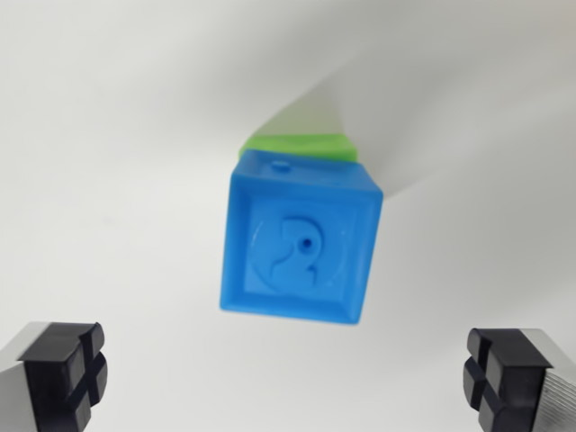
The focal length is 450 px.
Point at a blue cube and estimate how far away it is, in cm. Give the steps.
Location: (304, 213)
Edge pixels: (227, 228), (373, 245)
Apparent size = √((373 − 227)² + (245 − 228)²) = 147 px
Actual size ≈ 5.3 cm
Depth = focal length × actual size ÷ apparent size = 450 × 5.3 ÷ 147 = 16.2 cm
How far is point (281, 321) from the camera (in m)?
0.29
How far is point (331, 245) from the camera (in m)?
0.17
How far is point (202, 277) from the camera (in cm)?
28.1
